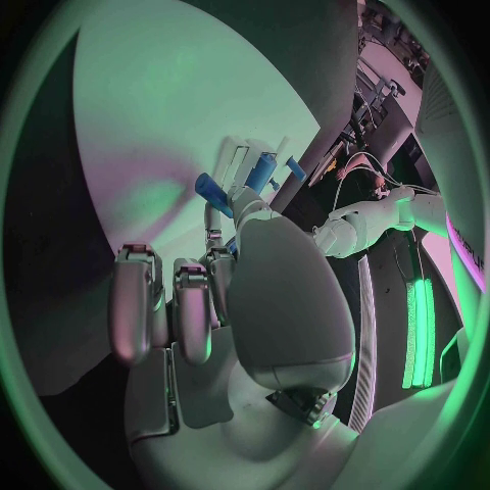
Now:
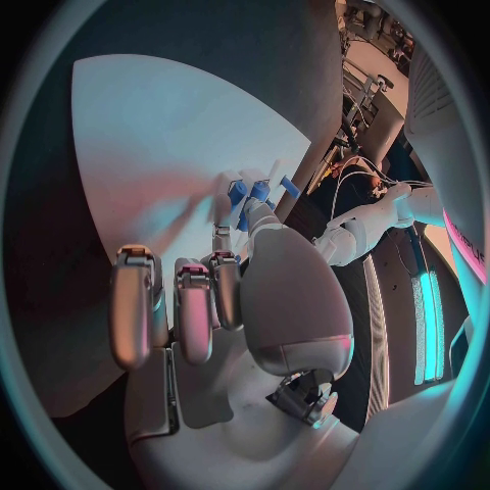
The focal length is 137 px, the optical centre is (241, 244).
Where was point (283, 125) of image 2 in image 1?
[295, 100]
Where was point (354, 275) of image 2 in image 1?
[348, 271]
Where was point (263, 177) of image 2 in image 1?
[271, 150]
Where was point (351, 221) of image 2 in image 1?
[353, 214]
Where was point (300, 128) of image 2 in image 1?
[311, 110]
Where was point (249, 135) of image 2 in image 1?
[260, 101]
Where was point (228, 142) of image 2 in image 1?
[237, 103]
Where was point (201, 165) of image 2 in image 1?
[206, 123]
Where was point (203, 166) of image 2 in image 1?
[208, 124]
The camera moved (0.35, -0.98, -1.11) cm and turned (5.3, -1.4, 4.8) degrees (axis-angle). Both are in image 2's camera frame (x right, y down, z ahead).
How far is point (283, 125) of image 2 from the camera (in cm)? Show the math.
Same point in image 1: (295, 100)
Lens distortion: too large to triangulate
Estimated depth ≈ 14.8 cm
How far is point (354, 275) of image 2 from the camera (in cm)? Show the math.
Same point in image 1: (348, 271)
Lens distortion: too large to triangulate
Estimated depth ≈ 202.8 cm
